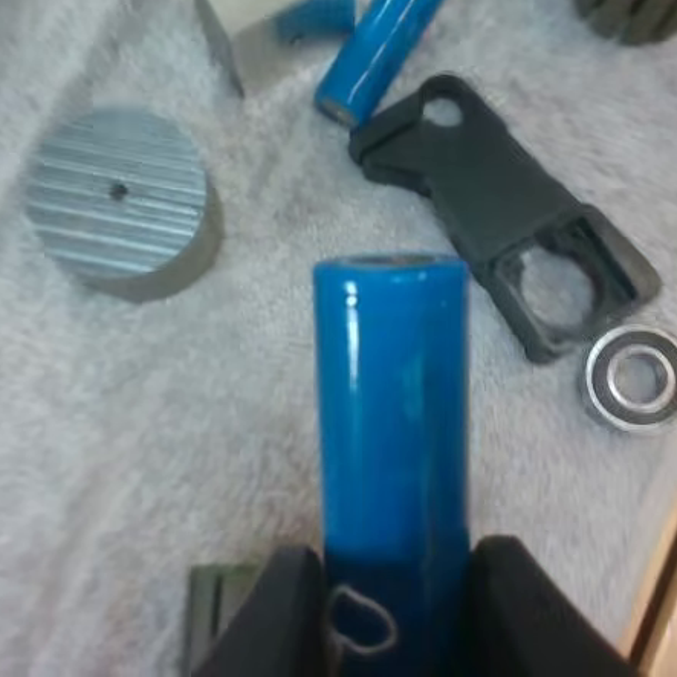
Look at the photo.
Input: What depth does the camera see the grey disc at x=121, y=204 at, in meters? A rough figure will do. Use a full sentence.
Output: Along the camera's viewing axis, the grey disc at x=121, y=204 is 0.25 m out.
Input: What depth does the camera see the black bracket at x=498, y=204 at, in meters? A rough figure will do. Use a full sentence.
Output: Along the camera's viewing axis, the black bracket at x=498, y=204 is 0.27 m out.
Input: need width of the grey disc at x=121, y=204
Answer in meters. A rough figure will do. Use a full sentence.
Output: A grasp on the grey disc at x=121, y=204 requires a jaw opening of about 0.05 m.
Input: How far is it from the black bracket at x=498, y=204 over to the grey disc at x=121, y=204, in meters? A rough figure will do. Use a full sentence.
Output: The estimated distance from the grey disc at x=121, y=204 to the black bracket at x=498, y=204 is 0.11 m.
